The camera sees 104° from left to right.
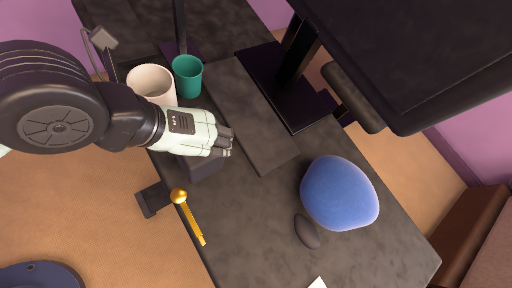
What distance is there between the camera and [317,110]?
0.692 meters

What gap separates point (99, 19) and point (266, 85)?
538 mm

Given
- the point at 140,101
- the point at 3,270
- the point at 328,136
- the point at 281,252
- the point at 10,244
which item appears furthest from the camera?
the point at 10,244

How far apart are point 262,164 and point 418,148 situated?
1.991 m

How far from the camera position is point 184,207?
1.581 ft

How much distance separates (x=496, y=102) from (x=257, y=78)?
2.001 m

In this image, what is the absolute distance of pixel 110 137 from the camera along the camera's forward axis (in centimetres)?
20.5

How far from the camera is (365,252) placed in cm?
56.6

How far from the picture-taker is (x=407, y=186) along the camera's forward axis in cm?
167.6

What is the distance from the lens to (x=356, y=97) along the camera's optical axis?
1112 mm

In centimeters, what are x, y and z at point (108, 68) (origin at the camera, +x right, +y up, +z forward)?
(-17.5, 9.0, 24.0)

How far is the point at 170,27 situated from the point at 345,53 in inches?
22.71

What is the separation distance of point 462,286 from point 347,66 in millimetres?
1420

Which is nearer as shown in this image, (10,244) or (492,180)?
(10,244)

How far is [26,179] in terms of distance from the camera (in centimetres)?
103.9

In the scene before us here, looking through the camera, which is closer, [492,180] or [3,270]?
[3,270]

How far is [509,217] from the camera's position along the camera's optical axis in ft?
4.226

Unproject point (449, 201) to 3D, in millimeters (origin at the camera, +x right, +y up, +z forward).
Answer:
(1658, -493, 1734)

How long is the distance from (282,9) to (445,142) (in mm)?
1926

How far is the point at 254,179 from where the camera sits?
56.2 cm

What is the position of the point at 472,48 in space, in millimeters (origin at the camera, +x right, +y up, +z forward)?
(308, 136, 288)

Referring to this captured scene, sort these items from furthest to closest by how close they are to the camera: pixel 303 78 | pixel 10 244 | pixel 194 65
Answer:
pixel 10 244
pixel 303 78
pixel 194 65

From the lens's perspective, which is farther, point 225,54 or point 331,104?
point 331,104
